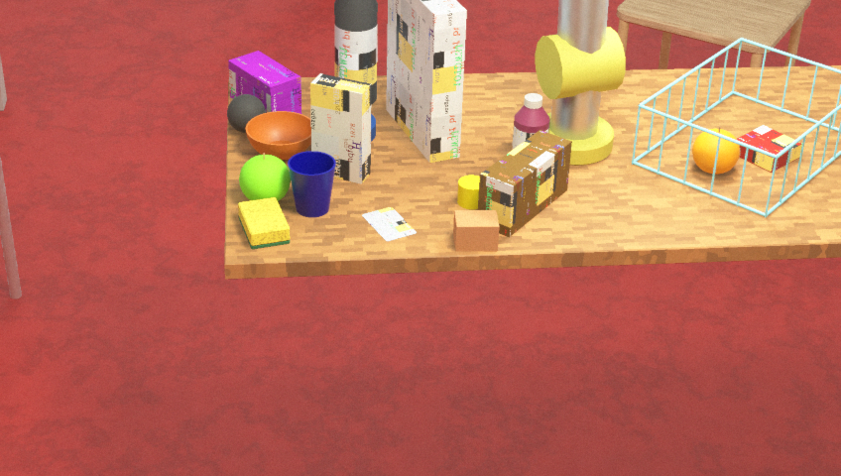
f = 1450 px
<question>Tell me the distance from the camera to the cup @ x=311, y=181.
a. 1.20 metres
b. 2.26 metres</question>
<answer>b. 2.26 metres</answer>
<question>Estimate depth: point x=205, y=12.
a. 1.48 metres
b. 9.11 metres
c. 4.97 metres
d. 2.71 metres</question>
<answer>c. 4.97 metres</answer>
<question>Depth reading at the box @ x=526, y=180?
a. 4.72 metres
b. 2.25 metres
c. 3.26 metres
d. 1.56 metres</question>
<answer>b. 2.25 metres</answer>
<question>What's the camera depth reading for the sponge @ x=264, y=223?
a. 3.73 metres
b. 2.23 metres</question>
<answer>b. 2.23 metres</answer>
<question>What's the camera's distance to point x=302, y=191?
a. 2.28 metres
b. 3.50 metres
c. 5.38 metres</question>
<answer>a. 2.28 metres</answer>
